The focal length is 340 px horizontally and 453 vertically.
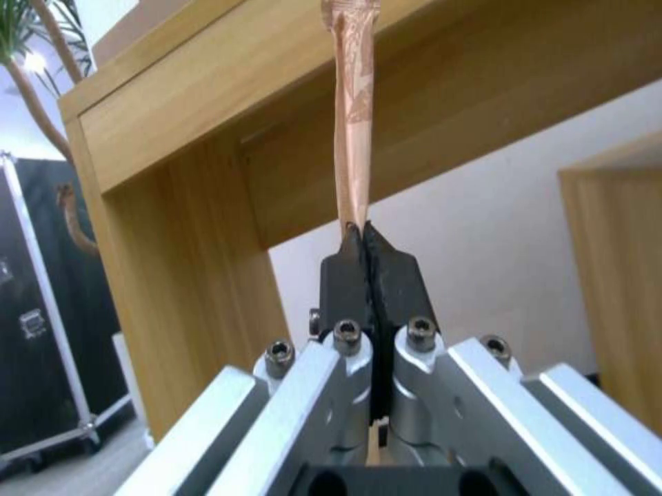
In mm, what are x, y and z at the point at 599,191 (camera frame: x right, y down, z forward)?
(445, -69, 558)

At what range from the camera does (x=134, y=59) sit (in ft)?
1.13

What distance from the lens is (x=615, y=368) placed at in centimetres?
67.5

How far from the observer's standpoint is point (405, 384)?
9.6 centimetres

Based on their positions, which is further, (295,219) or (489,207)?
(489,207)

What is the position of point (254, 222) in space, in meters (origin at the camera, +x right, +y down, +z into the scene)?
(-0.165, -0.038, 0.689)

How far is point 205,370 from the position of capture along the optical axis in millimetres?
470

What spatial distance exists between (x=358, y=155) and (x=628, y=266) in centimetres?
61.7

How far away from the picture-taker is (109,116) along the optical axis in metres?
0.36

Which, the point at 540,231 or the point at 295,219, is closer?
the point at 295,219

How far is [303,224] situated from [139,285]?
336 mm

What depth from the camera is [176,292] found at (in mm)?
449

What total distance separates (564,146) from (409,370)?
2.816ft

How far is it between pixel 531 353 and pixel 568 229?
0.26 metres

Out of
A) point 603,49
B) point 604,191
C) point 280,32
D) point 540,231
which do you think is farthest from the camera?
point 540,231

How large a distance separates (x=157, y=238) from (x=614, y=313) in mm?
787

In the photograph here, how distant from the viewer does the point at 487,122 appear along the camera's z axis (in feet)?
1.67

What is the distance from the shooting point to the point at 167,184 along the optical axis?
0.48 meters

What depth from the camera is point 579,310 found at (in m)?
0.80

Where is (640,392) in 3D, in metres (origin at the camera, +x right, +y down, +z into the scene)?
(0.552, 0.199, 0.601)

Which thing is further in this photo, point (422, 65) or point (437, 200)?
point (437, 200)

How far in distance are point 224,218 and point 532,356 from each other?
0.78 meters

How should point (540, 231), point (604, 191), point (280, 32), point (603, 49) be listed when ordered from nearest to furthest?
point (280, 32) < point (603, 49) < point (604, 191) < point (540, 231)
